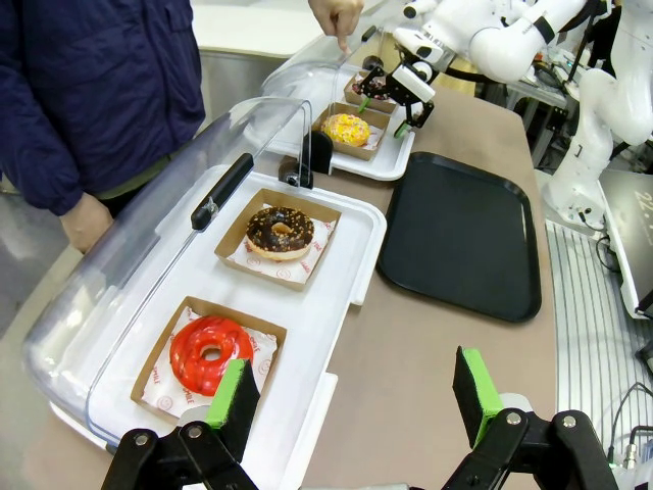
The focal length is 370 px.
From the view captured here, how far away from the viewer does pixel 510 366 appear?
428mm

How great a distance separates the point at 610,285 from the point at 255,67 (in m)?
1.253

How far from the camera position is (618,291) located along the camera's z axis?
71.6cm

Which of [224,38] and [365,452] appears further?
[224,38]

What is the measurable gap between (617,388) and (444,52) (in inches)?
29.10

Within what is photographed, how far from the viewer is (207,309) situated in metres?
0.417

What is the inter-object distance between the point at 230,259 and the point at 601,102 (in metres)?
0.855

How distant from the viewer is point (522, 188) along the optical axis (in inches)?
27.12

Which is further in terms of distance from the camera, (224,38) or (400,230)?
(224,38)

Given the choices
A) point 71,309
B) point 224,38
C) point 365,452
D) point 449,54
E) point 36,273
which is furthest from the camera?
point 36,273

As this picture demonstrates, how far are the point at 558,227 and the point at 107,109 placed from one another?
102.7 centimetres

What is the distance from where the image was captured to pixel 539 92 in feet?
4.238

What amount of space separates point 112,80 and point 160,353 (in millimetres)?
413

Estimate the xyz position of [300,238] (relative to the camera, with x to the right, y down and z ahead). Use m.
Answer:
(-0.035, -0.016, 0.499)

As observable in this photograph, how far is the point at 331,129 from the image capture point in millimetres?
681

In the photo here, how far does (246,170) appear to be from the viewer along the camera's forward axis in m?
0.319

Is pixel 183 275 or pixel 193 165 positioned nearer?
pixel 193 165

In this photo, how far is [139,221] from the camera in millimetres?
310

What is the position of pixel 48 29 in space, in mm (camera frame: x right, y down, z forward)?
(-381, -304, 334)

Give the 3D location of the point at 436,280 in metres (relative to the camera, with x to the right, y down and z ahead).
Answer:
(0.157, 0.042, 0.513)

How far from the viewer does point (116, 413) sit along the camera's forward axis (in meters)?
0.334

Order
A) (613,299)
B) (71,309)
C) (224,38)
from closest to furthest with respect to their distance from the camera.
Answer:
1. (71,309)
2. (613,299)
3. (224,38)

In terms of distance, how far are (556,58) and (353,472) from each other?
81.54 inches
